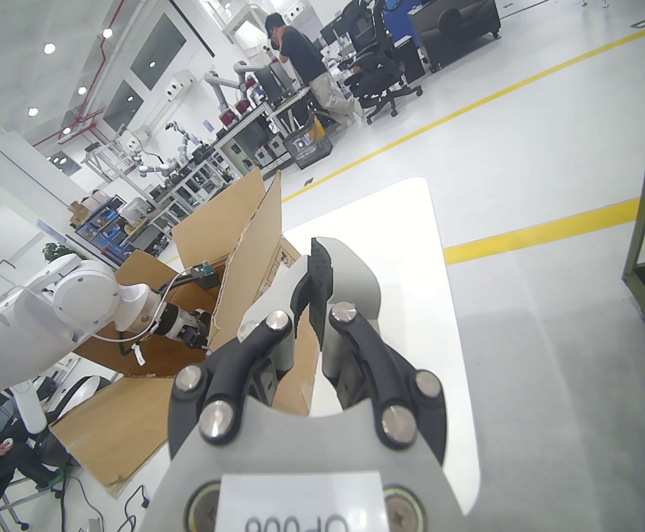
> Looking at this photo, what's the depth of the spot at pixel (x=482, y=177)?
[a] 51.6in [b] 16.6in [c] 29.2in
[a]
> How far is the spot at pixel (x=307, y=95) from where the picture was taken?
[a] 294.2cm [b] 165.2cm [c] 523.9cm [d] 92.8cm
[a]
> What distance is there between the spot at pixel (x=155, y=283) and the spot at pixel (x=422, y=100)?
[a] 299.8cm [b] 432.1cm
[a]
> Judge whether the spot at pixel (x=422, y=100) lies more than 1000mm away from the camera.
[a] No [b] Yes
[b]
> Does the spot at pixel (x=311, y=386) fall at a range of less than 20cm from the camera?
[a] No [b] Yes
[a]
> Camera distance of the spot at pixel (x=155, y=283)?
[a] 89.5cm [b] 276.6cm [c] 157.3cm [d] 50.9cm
[d]
